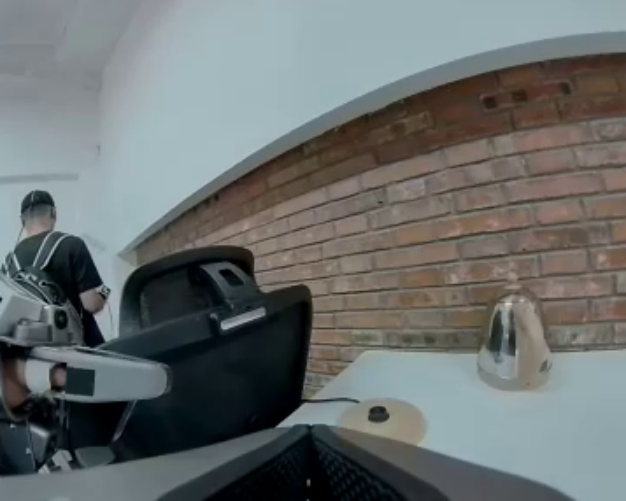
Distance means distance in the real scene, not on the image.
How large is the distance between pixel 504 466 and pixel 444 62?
0.76 meters

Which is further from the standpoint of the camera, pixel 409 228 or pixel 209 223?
pixel 209 223

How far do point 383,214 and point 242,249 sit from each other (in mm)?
415

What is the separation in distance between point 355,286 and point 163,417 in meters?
0.62

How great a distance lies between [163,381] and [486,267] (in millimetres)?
698

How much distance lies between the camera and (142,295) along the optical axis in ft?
1.34

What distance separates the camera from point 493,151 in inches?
22.73

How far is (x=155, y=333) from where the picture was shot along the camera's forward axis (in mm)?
342

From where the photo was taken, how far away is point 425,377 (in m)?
0.55

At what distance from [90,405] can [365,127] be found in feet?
2.82

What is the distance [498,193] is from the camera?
576 mm

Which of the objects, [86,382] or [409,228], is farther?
[409,228]

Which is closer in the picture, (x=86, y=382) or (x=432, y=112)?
(x=86, y=382)

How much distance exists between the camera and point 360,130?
783 mm

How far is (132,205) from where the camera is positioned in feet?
4.94

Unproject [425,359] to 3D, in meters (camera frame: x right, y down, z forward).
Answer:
(0.303, 0.287, 0.637)

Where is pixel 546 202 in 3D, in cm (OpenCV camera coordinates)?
(54.4, -13.3, 51.0)

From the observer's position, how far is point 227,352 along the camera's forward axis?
1.469ft

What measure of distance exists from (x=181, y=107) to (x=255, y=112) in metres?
0.54

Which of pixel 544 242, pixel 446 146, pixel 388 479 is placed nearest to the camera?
pixel 388 479

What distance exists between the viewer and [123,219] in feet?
5.34

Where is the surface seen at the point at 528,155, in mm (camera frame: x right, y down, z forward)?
(509, -247, 528)

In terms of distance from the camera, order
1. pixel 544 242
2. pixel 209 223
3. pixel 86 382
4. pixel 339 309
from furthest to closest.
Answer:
pixel 209 223 → pixel 339 309 → pixel 544 242 → pixel 86 382
